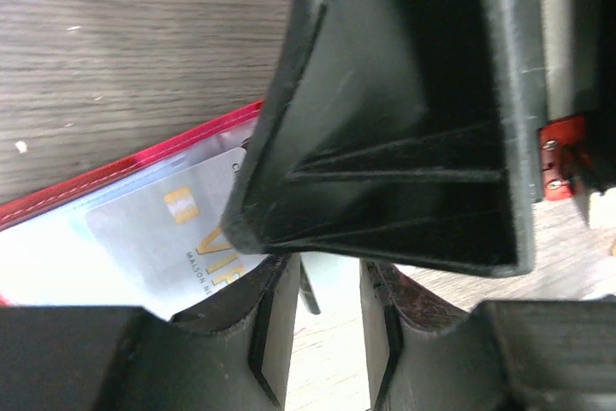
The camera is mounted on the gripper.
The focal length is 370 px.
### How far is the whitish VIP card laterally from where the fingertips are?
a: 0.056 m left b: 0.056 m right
a

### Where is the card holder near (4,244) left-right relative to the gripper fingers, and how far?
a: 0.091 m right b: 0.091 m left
b

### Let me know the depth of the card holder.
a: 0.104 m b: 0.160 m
a

